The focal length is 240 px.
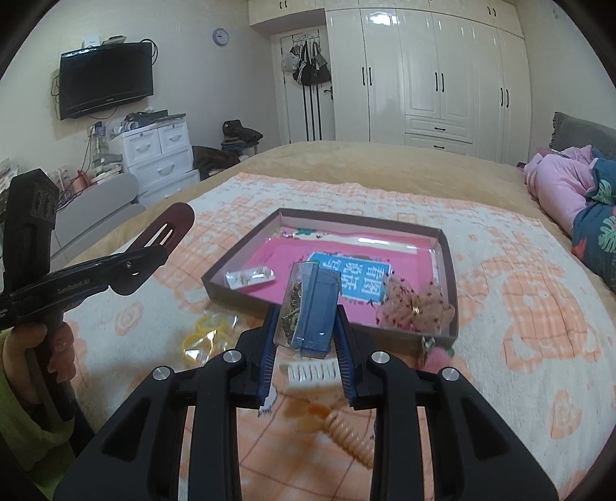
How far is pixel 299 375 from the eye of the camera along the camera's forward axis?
0.557ft

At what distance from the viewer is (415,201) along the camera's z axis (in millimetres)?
526

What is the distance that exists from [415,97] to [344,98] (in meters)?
0.79

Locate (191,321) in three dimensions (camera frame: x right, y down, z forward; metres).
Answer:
(-0.143, 0.086, 0.264)

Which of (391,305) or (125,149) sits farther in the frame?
(125,149)

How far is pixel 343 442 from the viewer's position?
0.14 meters

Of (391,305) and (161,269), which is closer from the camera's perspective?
(391,305)

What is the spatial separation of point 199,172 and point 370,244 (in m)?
1.62

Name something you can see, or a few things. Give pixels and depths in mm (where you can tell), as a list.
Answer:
- clear jewelry packet (308,304)
- white comb-like clip (314,372): 173 mm
- box lid (448,254): 290 mm

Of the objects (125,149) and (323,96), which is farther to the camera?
(323,96)

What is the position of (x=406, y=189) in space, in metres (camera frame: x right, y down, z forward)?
(0.289, -0.184, 0.617)

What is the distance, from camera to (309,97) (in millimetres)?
2770

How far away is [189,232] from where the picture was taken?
0.47m

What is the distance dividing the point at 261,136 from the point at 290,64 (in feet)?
4.69

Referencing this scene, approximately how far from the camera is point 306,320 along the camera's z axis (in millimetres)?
96

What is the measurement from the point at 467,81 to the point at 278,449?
295.1cm

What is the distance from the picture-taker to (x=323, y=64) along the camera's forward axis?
237.5cm

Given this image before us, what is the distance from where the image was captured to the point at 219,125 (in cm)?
209.8
